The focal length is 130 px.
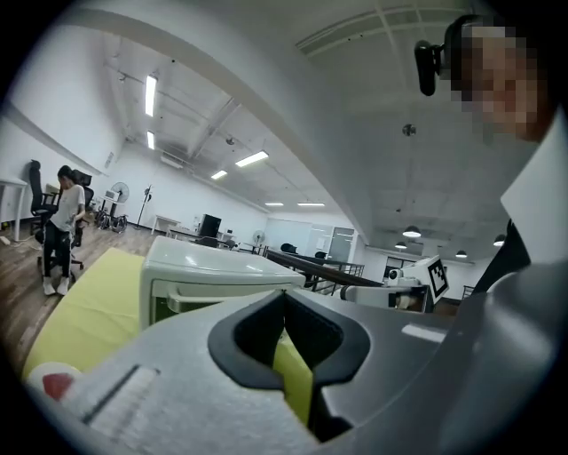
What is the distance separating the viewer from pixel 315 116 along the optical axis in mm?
1377

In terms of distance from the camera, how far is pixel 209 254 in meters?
0.346

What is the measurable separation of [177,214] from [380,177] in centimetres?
735.4

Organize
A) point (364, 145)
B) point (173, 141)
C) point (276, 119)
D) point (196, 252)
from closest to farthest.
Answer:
point (196, 252) → point (276, 119) → point (364, 145) → point (173, 141)

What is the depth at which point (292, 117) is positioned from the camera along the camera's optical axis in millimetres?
1160

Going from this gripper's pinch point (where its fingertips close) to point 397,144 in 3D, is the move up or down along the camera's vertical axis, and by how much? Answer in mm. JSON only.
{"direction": "up", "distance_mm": 1642}

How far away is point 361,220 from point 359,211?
0.566 meters

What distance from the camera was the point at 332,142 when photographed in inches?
68.55

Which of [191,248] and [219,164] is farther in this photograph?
[219,164]

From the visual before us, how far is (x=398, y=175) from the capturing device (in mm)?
2585

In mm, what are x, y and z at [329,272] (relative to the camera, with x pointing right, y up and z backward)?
(321, -329, -890)

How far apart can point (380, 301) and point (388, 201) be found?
188.53 inches

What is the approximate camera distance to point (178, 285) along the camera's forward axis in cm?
17.9

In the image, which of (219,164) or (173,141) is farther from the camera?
(219,164)

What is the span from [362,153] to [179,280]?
335.0 centimetres

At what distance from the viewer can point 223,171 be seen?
4.375 meters

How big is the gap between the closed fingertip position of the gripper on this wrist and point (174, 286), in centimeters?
20.1

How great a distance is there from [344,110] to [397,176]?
210.6cm

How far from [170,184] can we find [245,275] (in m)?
6.582

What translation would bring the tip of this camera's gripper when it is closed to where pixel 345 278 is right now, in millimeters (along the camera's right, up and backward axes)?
(400, -297, -700)

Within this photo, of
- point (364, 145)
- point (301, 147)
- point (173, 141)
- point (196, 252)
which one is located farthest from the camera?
point (173, 141)

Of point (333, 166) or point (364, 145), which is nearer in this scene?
point (333, 166)

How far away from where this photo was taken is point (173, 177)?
4.558 meters

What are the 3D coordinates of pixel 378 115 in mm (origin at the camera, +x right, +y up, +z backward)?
(1602, 1864, -1608)

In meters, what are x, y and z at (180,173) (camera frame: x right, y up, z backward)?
(-4.470, 2.251, -4.749)

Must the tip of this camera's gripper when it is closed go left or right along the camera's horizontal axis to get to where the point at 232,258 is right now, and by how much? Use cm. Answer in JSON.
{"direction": "left", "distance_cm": 17.1}

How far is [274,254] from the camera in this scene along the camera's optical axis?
1.300m
